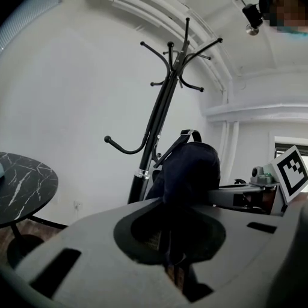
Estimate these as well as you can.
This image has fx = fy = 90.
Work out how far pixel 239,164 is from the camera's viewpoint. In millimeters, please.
1015 mm or so.

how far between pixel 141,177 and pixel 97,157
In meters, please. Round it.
Just about 0.66 m.

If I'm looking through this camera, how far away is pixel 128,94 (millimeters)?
About 790 mm from the camera.

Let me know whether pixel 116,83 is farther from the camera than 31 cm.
yes

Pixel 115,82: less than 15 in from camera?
no

